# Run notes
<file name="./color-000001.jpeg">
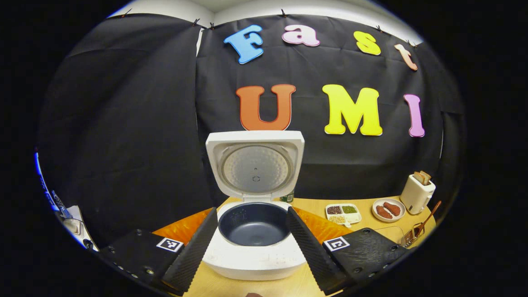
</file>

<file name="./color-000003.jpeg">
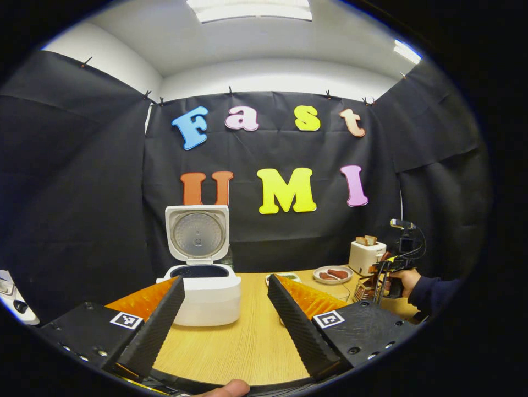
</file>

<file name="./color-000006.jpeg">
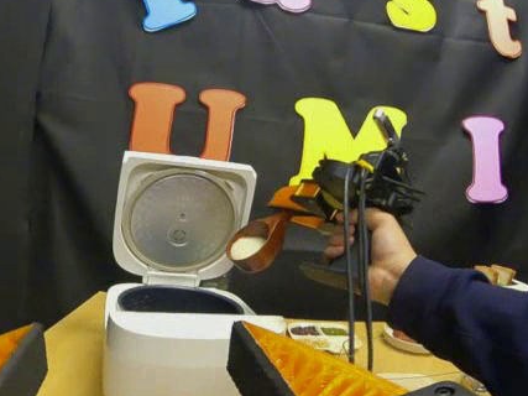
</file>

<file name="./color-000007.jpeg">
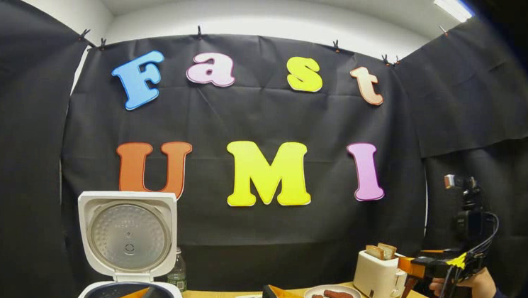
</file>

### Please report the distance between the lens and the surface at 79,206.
about 33.4cm

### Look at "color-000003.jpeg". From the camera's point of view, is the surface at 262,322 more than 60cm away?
no

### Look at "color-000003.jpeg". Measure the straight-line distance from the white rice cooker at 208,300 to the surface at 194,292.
about 4.1cm

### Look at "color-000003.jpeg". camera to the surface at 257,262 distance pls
about 92.4cm

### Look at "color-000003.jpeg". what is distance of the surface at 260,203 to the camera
about 97.7cm

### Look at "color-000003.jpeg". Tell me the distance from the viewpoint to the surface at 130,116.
about 74.5cm

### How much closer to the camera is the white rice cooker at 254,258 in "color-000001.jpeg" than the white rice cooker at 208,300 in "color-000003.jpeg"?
13.7cm

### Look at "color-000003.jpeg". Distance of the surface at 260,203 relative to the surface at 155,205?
about 61.9cm

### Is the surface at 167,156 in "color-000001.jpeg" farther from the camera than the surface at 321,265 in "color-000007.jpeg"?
no

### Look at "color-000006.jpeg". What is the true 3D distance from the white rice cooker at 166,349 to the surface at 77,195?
about 71.0cm

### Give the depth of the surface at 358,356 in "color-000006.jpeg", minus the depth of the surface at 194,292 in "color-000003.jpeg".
39.4cm

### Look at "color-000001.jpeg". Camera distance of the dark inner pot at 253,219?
about 36.8cm

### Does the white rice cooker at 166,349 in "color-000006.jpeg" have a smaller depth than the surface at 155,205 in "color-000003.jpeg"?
yes

